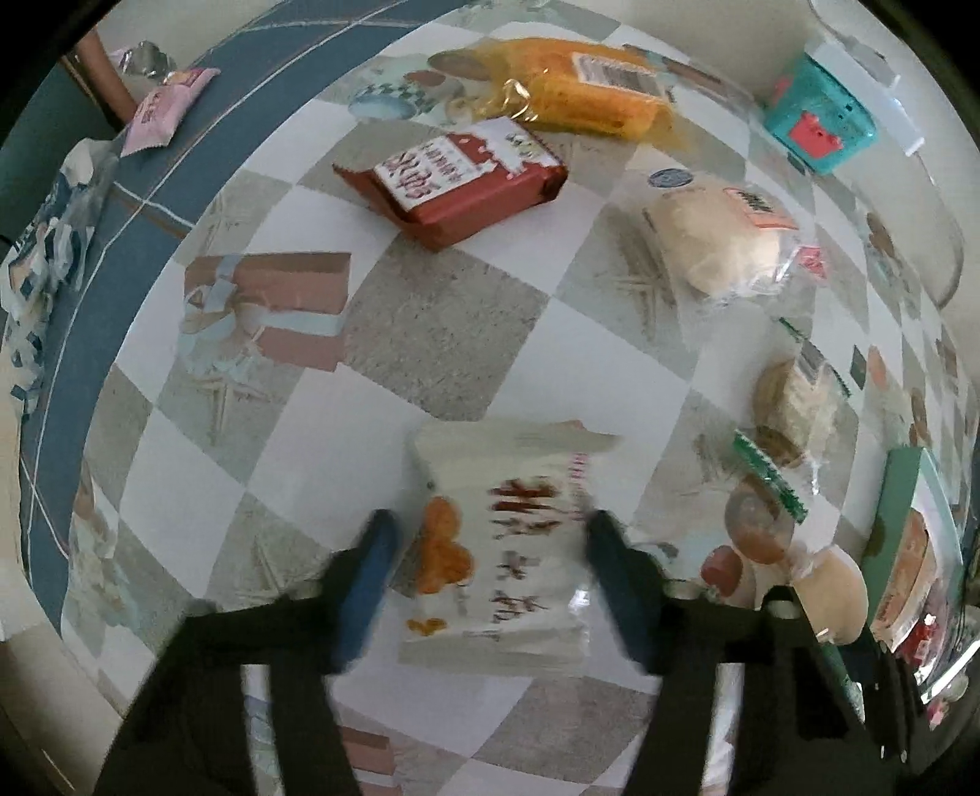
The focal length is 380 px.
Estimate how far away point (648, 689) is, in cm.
12.3
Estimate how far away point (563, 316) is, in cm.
13.8
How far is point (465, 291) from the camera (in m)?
0.14
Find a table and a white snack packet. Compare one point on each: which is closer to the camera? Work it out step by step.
Table: pixel (447, 329), depth: about 13.4 cm
White snack packet: pixel (501, 551), depth: about 11.2 cm
Comparison: 11.2 < 13.4
Closer: white snack packet
